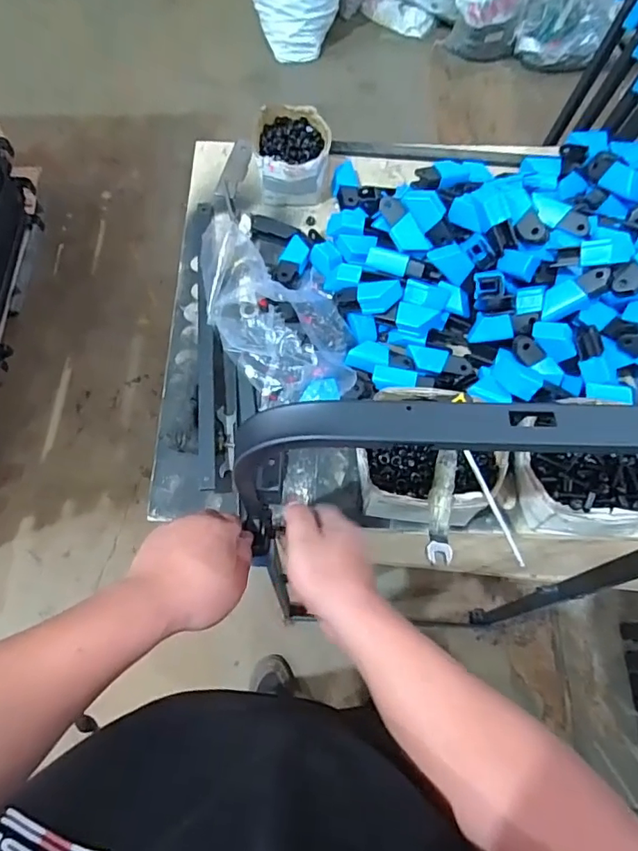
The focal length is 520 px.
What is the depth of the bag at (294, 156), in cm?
77.6
